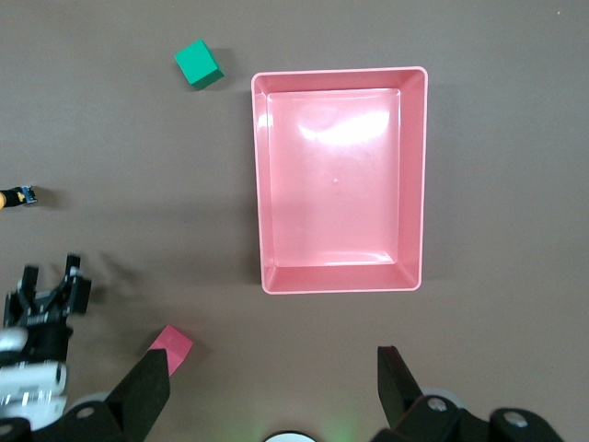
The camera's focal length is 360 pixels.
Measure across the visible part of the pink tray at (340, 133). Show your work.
Real size ≈ 32.0 cm
Edge pixels: (338, 71), (347, 291)
Apparent size = √((347 − 338)² + (291 − 71)²) = 220 px
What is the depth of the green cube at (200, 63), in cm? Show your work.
Real size ≈ 4.9 cm
Edge pixels: (184, 73), (213, 57)
Apparent size = √((213 − 184)² + (73 − 57)²) = 33 px
Depth = focal length × real size / apparent size = 360 × 4.9 / 33 = 53.5 cm
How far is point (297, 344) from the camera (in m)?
0.67
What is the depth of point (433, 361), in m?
0.67
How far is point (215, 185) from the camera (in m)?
0.61
